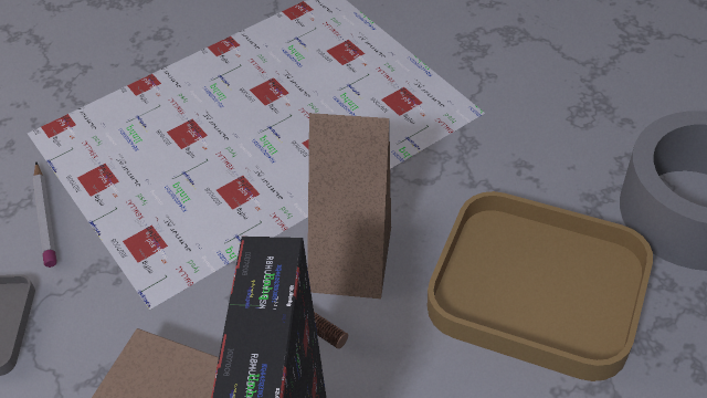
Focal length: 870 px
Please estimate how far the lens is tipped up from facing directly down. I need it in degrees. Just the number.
40

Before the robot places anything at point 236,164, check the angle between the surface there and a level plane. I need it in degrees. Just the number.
0

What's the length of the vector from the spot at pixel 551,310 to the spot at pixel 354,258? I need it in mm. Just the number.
132

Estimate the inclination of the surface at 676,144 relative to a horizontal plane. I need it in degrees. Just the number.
90

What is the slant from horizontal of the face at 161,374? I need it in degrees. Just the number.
0

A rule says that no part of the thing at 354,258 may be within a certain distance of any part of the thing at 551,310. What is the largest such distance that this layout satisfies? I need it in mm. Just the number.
31

